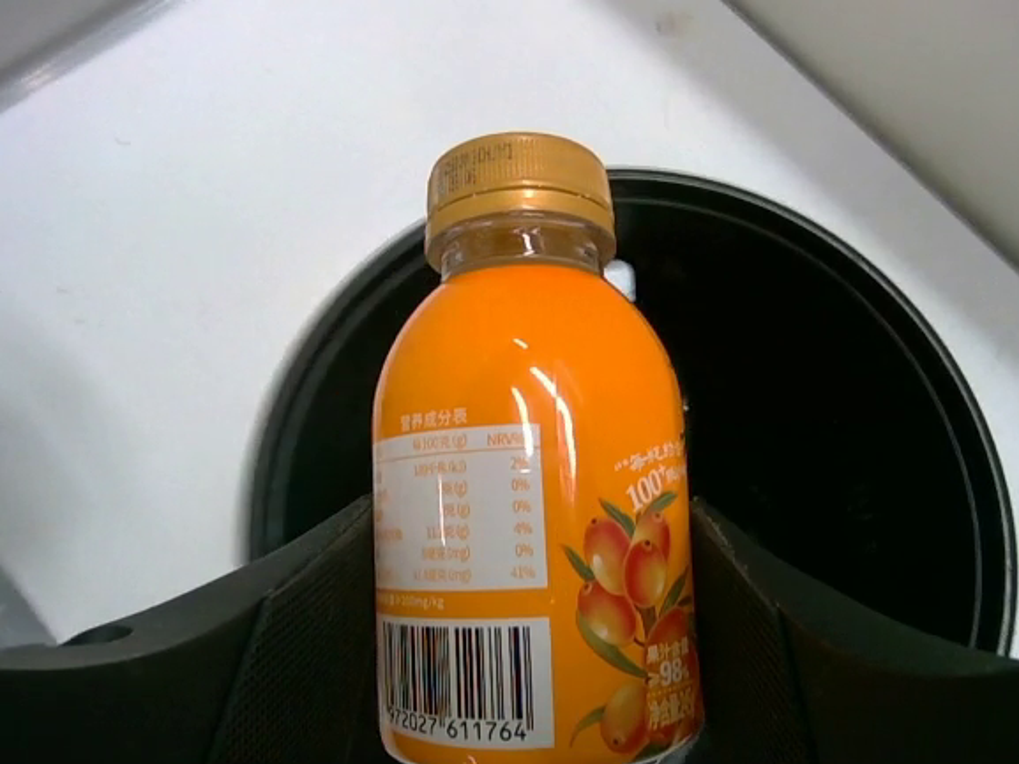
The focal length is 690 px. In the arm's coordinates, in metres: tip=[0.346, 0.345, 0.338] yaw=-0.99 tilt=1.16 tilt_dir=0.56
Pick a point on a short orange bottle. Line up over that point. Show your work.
Short orange bottle: pixel (530, 512)
Where the gripper would land: (536, 511)
Error right in the picture ≈ -0.001 m
Error up in the picture ≈ -0.007 m
Picture right, in the arm's axes = (cos(yaw), sin(yaw)) = (cos(-0.99), sin(-0.99)) = (0.549, -0.836)
Picture up, in the arm's axes = (-sin(yaw), cos(yaw)) = (0.836, 0.549)
Move = error right · picture right + error up · picture up = -0.001 · (0.549, -0.836) + (-0.007) · (0.836, 0.549) = (-0.006, -0.003) m
Goal = tip + move = (0.346, 0.345) + (-0.006, -0.003) = (0.340, 0.342) m
Distance to move = √((-0.006)² + (-0.003)²) = 0.007 m
Lined up already (within 0.02 m)? 0.007 < 0.02, so yes
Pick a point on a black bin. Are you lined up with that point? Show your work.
Black bin: pixel (883, 424)
Where the gripper would land: (536, 511)
Error right in the picture ≈ 0.128 m
Error up in the picture ≈ 0.048 m
Picture right, in the arm's axes = (cos(yaw), sin(yaw)) = (cos(-0.99), sin(-0.99)) = (0.549, -0.836)
Picture up, in the arm's axes = (-sin(yaw), cos(yaw)) = (0.836, 0.549)
Move = error right · picture right + error up · picture up = 0.128 · (0.549, -0.836) + 0.048 · (0.836, 0.549) = (0.110, -0.081) m
Goal = tip + move = (0.346, 0.345) + (0.110, -0.081) = (0.456, 0.264) m
Distance to move = √(0.110² + (-0.081)²) = 0.137 m
Lined up (within 0.02 m)? 0.137 ≥ 0.02, so no
